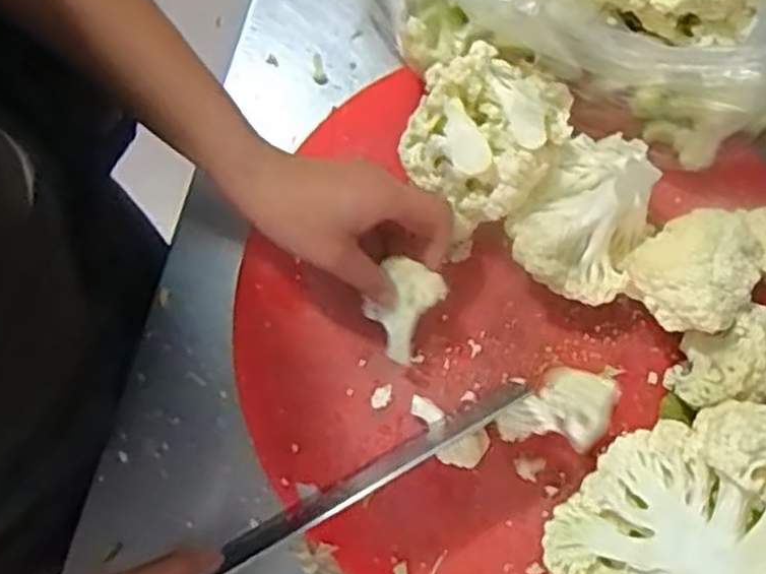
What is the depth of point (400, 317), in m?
0.502
